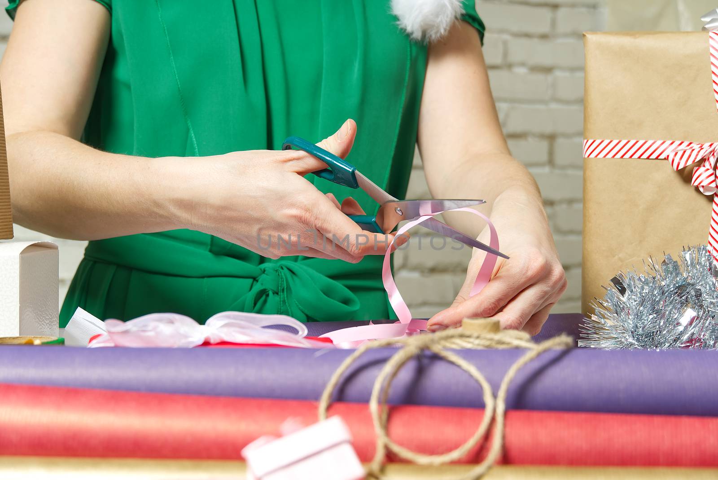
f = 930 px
Prompt: Is it the scissors at 385,199 or the surface at 168,327 that's farther from the camera?
Response: The scissors at 385,199

Prompt: how far apart the scissors at 385,199 and the surface at 334,32
Response: Approximately 0.235 m

Prompt: Distance of the surface at 262,66 from the lens?
Response: Approximately 0.901 m

Prompt: Please tell me the depth of the surface at 334,32 as seen from the camera.
Response: Approximately 0.924 m

Prompt: Could you estimate how far the surface at 681,77 is from the camera?
Response: Approximately 0.792 m

